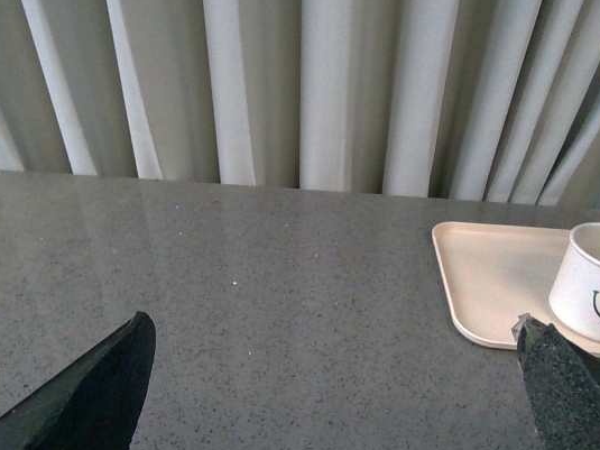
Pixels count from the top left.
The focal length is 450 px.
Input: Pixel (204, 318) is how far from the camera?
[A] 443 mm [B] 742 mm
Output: A
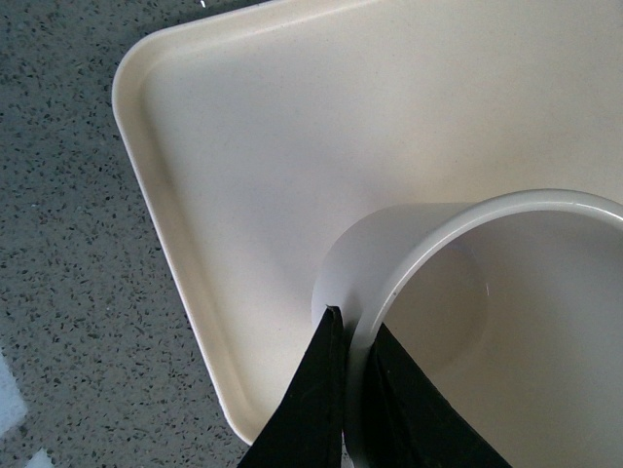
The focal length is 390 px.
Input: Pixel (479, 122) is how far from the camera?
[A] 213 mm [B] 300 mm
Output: A
